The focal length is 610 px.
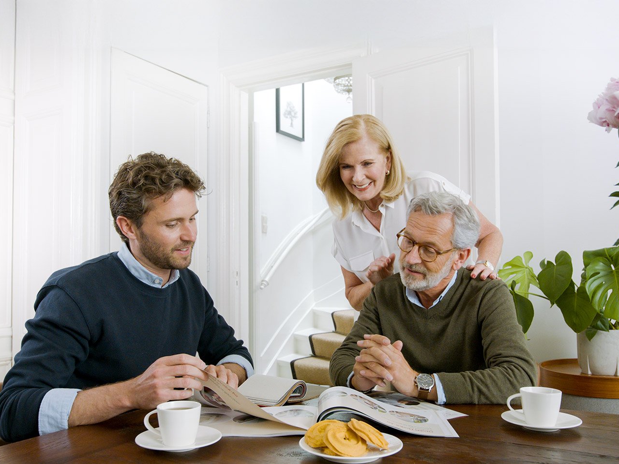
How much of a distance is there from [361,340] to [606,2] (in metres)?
2.08

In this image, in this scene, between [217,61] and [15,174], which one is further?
[217,61]

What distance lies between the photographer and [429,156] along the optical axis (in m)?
3.06

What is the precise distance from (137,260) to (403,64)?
197 cm

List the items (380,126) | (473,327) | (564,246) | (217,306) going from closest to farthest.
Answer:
(473,327) < (380,126) < (564,246) < (217,306)

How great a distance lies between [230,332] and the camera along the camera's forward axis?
6.37ft

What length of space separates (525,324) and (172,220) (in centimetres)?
152

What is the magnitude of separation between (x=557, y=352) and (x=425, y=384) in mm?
1618

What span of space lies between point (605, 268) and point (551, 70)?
106cm

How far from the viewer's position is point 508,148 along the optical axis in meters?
2.91

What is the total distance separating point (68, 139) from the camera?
3041 millimetres

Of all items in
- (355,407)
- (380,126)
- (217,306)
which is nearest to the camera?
(355,407)

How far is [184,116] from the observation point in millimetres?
3690

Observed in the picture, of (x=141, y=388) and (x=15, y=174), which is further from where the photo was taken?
(x=15, y=174)

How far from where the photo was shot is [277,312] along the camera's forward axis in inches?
180

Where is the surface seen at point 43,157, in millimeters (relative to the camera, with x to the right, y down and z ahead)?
(-1377, -389, 3137)

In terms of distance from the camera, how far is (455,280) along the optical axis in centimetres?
175

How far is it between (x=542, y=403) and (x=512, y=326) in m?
0.50

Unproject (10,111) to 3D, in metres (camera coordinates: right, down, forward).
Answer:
(-1.61, -0.65, 3.25)

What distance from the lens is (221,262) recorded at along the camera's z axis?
387cm

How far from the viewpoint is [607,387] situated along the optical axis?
2.21m

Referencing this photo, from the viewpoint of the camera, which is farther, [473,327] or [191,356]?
[473,327]

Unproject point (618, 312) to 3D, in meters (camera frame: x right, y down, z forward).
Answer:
(1.11, 0.29, 2.19)
